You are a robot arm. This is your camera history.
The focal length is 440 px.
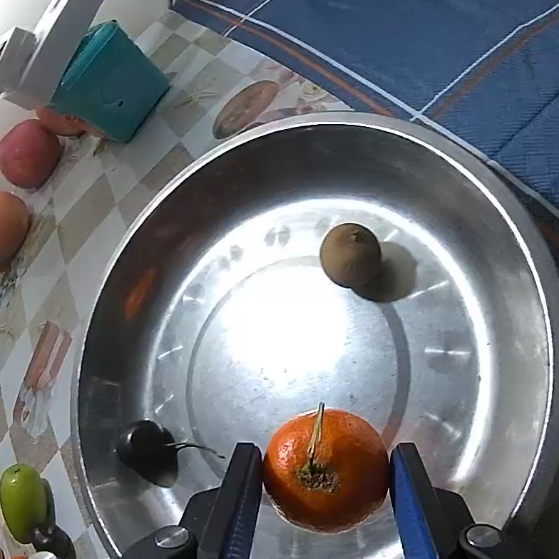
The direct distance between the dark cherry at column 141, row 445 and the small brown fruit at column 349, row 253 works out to 14 centimeters.
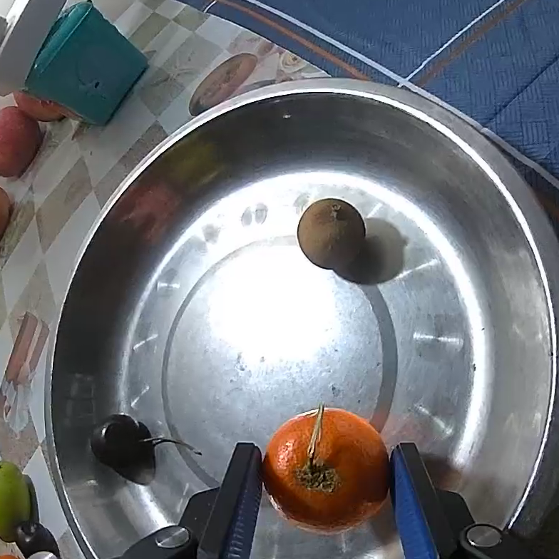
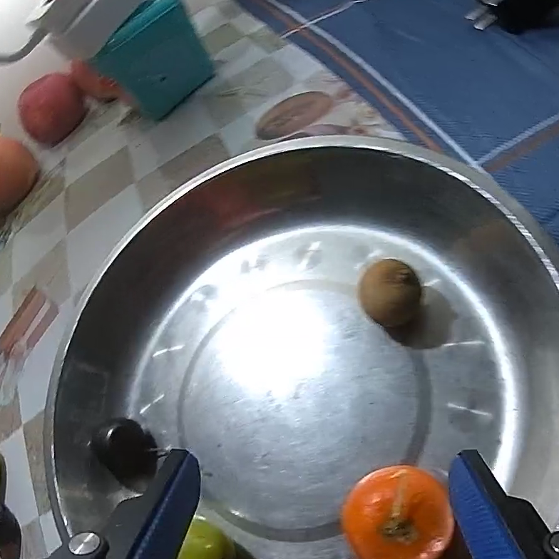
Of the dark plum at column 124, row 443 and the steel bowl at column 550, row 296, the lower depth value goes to the steel bowl.
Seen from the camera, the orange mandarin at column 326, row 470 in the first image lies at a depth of 11 centimeters.
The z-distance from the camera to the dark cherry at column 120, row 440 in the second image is 19 centimeters.
